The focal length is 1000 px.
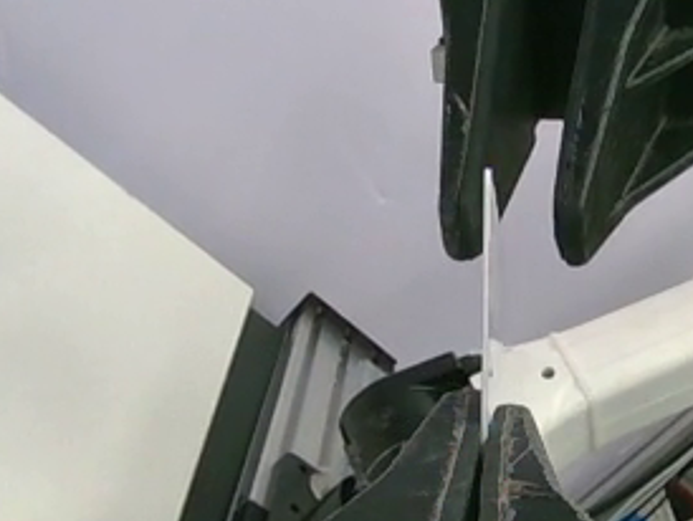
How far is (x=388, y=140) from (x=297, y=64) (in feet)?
0.28

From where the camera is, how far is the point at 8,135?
685 millimetres

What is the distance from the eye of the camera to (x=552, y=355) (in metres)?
0.48

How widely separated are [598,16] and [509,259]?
0.61 metres

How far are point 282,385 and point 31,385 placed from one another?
20.6cm

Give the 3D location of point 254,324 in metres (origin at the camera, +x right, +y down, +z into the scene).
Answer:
(-0.064, 0.048, 0.746)

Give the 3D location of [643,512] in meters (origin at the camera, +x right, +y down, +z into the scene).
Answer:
(0.253, 0.215, 0.815)

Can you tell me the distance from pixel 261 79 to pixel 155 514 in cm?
34.1

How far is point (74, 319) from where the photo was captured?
0.59m

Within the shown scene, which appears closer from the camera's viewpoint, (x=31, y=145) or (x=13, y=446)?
(x=13, y=446)

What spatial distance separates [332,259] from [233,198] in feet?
0.28

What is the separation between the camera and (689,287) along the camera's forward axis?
19.44 inches

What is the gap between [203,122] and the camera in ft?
2.46

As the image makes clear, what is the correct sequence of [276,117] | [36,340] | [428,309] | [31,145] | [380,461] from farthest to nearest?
1. [428,309]
2. [276,117]
3. [31,145]
4. [36,340]
5. [380,461]

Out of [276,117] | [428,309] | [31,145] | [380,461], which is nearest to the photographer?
[380,461]

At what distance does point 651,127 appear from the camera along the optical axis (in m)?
0.21

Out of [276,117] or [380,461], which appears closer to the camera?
[380,461]

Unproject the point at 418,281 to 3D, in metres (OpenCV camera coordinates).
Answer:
(0.059, 0.017, 0.790)

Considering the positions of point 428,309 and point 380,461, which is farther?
point 428,309

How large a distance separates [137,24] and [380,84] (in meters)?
0.17

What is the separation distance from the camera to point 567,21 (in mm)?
214

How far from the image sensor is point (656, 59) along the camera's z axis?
0.20 m

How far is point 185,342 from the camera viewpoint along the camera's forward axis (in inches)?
25.60
